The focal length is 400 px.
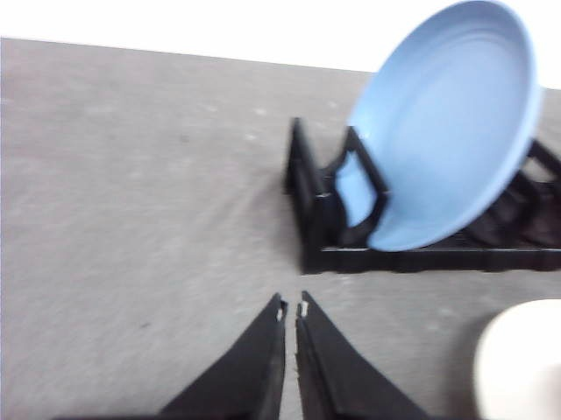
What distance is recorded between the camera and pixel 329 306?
297 millimetres

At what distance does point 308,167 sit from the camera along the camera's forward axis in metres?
0.306

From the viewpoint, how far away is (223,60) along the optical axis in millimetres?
682

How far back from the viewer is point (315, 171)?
0.966 feet

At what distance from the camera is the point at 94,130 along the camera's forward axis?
44.9 centimetres

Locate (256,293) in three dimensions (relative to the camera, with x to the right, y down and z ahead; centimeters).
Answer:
(-2.7, 6.3, 29.8)

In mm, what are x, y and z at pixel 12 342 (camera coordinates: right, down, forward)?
(-171, 82, 244)

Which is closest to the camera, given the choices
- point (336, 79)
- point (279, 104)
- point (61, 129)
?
point (61, 129)

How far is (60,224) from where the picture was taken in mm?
328

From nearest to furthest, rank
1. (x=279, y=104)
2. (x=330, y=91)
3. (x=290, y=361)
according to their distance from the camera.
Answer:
(x=290, y=361) < (x=279, y=104) < (x=330, y=91)

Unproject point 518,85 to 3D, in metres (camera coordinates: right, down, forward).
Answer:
(0.147, -0.081, 0.261)

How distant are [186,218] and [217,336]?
0.412 ft

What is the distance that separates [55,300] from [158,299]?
66 mm

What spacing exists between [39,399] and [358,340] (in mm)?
195

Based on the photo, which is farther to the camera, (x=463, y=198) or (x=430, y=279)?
(x=430, y=279)

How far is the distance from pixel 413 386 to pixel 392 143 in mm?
215

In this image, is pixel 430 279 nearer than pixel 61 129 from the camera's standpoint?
Yes

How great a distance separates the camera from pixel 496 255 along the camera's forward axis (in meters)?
0.342

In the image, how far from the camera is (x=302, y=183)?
13.76 inches

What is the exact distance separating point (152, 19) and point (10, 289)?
51.2cm

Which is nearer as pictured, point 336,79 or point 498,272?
point 498,272

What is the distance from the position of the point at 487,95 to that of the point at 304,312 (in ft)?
0.818

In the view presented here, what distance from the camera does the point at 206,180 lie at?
1.321 ft
